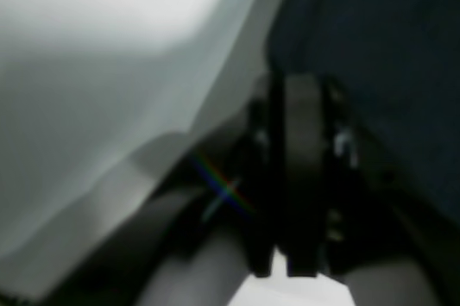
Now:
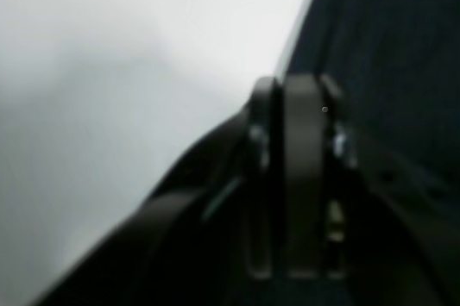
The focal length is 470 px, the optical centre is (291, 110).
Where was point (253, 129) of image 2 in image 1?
on the gripper
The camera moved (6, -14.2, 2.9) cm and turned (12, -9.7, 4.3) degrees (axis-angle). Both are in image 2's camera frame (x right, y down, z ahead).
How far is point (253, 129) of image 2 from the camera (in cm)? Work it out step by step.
Same point in image 1: it moves with the camera, so can't triangulate
Depth: about 9.6 cm
